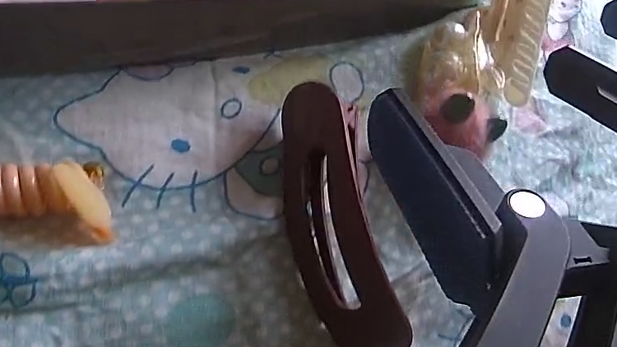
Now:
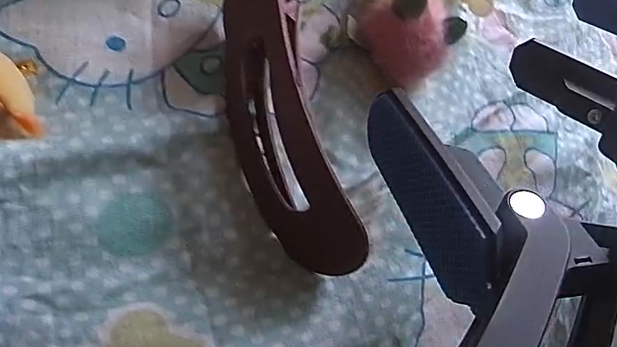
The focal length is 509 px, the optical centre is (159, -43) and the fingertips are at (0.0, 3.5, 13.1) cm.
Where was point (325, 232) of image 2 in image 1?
[370, 321]
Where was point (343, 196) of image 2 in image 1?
[388, 287]
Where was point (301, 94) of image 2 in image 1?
[360, 200]
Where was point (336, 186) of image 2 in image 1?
[383, 276]
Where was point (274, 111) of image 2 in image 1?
[330, 211]
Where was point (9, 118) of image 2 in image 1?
[78, 222]
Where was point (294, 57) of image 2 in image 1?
[355, 165]
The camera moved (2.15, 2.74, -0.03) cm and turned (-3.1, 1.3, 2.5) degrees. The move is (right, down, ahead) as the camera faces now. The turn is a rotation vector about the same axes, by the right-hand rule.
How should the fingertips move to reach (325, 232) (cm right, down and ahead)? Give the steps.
In image 1: (370, 321)
Lens distortion: too large to triangulate
Estimated depth ≈ 12.5 cm
Right of the camera ≈ 4.8 cm
Down from the camera ≈ 7.9 cm
From the fingertips = (right, down, depth) - fingertips = (4.8, 7.9, 12.5) - (0.0, 3.5, 13.1) = (4.8, 4.4, -0.6) cm
Between the fingers? no
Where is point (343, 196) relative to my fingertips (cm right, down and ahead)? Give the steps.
In image 1: (388, 287)
Lens distortion: too large to triangulate
Estimated depth ≈ 12.5 cm
Right of the camera ≈ 5.2 cm
Down from the camera ≈ 6.7 cm
From the fingertips = (right, down, depth) - fingertips = (5.2, 6.7, 12.5) - (0.0, 3.5, 13.1) = (5.2, 3.2, -0.6) cm
Between the fingers? no
